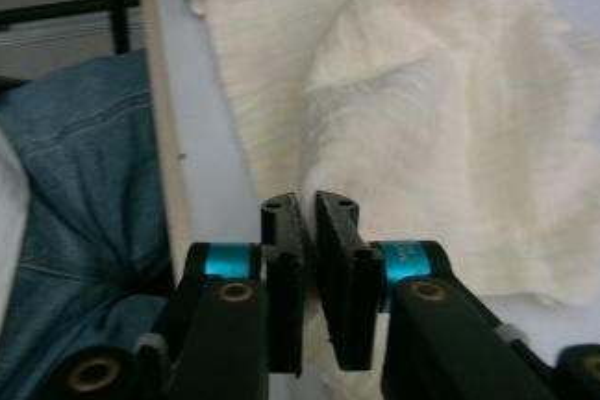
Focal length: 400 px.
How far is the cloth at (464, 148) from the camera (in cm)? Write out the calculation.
Actual size ≈ 15.6 cm
Endpoints: (245, 148), (593, 148)
Apparent size = 593 − 245 = 348 px
Distance from the camera = focal length × actual size / apparent size = 400 × 15.6 / 348 = 17.9 cm
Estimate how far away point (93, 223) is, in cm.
29.4
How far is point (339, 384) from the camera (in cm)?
12.5
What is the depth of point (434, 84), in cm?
19.3
